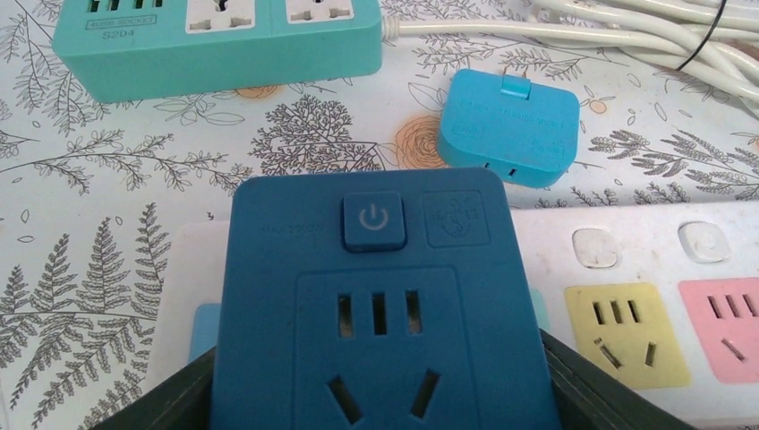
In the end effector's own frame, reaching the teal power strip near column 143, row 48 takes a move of 11.8 cm to the left, 6.7 cm up and 12.3 cm forward.
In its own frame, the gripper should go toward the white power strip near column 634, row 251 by 9.0 cm to the right and 0.0 cm up.
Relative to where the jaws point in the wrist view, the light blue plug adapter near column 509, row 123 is 3.4 cm up.
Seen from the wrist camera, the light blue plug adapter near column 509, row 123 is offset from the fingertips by 5.7 cm to the right.
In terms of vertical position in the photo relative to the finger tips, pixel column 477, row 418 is further down.
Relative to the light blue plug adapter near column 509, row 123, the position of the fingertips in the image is lower.
